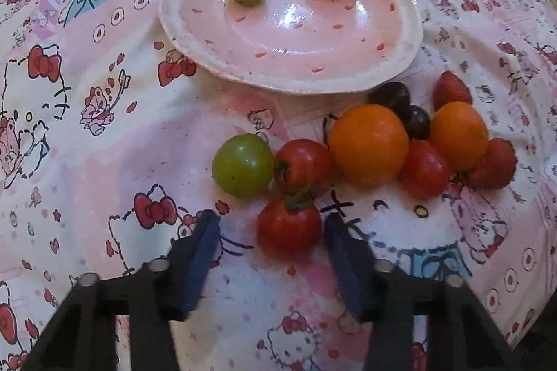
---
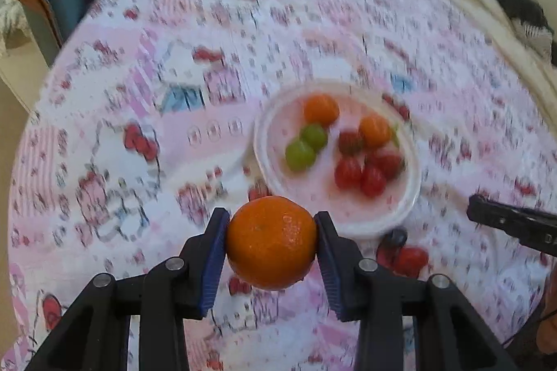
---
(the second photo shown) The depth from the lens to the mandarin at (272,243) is 3.7 inches.
